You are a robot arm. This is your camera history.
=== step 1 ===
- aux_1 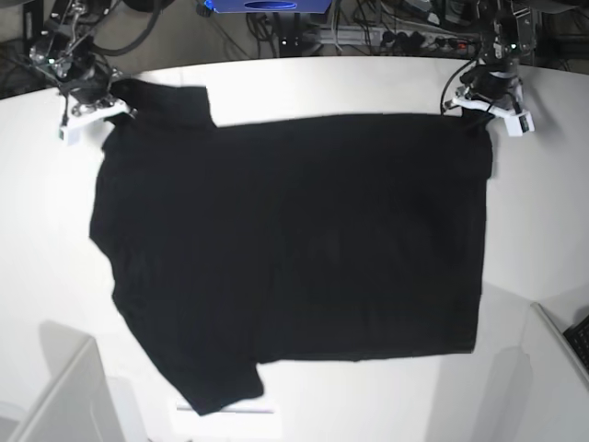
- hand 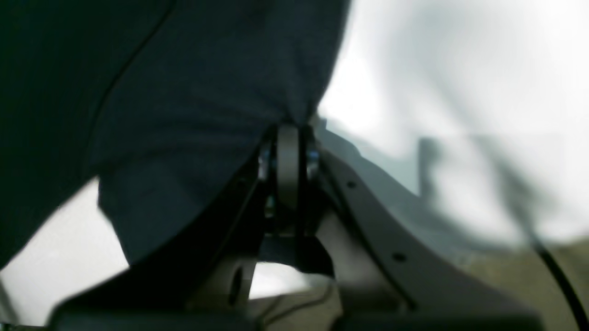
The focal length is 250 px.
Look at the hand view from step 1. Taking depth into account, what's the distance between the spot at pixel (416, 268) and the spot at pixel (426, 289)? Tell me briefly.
0.6 cm
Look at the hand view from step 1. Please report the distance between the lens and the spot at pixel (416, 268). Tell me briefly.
Maybe 5.4 cm.
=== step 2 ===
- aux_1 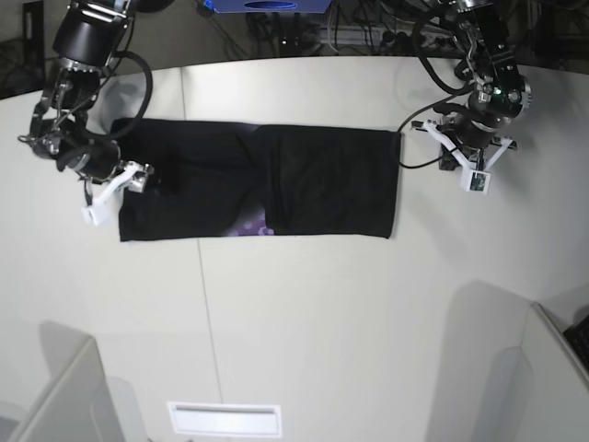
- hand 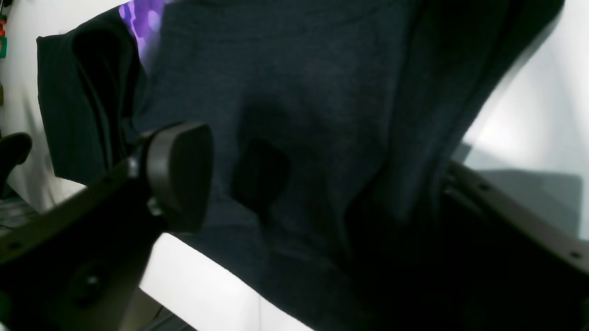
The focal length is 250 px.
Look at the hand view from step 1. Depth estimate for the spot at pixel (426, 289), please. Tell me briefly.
Its depth is about 4.9 cm.
